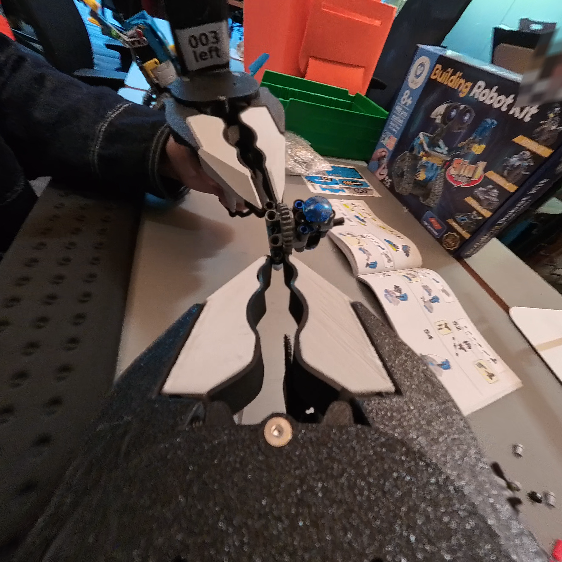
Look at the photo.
**Question:** Estimate the distance from the camera to pixel (197, 365).
**Answer:** 7.0 centimeters.

**Question:** Pick the farther one: pixel (15, 149) or pixel (20, 27).
**Answer:** Pixel (20, 27).

**Question:** Looking at this photo, is pixel (70, 314) farther from the camera than pixel (152, 321)?
**Answer:** No.

**Question:** Work out how much farther pixel (498, 52) lies from the camera than pixel (545, 230) does.
**Answer:** 26.9 centimeters.

**Question:** Length of the straight line joining pixel (20, 27) and pixel (545, 230)?
**Answer:** 403.2 centimeters.

**Question:** Now find how far pixel (15, 149) is from pixel (70, 314).
**Answer:** 22.0 centimeters.

